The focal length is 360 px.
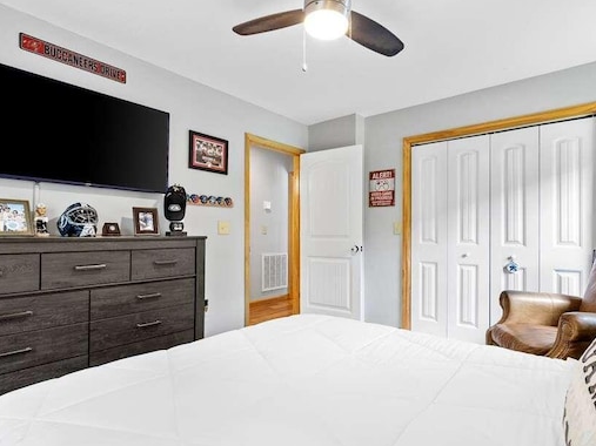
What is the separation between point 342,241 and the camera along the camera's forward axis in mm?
3723

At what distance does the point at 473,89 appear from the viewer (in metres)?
3.12

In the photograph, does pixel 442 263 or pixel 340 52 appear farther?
pixel 442 263

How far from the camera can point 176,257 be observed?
246 centimetres

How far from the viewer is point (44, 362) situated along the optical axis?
183 centimetres

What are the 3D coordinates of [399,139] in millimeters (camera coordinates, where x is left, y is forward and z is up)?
(-1032, 3631, 852)

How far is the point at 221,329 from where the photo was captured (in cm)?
320

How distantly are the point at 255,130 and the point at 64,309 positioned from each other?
2333 millimetres

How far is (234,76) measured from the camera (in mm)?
2997

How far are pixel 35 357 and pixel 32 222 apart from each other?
771 mm

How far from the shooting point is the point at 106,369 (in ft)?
3.68

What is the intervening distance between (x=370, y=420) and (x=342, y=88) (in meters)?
2.88

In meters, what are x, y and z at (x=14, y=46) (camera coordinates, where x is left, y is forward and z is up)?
(1.62, 2.18, 1.02)

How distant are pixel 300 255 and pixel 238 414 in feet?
10.6

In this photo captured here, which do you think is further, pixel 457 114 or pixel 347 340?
pixel 457 114

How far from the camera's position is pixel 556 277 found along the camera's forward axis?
8.86 ft

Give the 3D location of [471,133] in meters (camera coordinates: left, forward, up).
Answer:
(-1.56, 3.16, 0.80)

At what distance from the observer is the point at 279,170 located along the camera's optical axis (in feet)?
18.9

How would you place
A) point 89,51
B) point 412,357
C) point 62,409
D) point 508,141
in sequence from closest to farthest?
point 62,409, point 412,357, point 89,51, point 508,141

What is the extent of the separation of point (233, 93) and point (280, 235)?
2.79 meters

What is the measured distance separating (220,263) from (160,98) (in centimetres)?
143

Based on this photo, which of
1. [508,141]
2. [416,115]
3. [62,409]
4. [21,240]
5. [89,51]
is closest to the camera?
[62,409]

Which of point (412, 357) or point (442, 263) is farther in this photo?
point (442, 263)
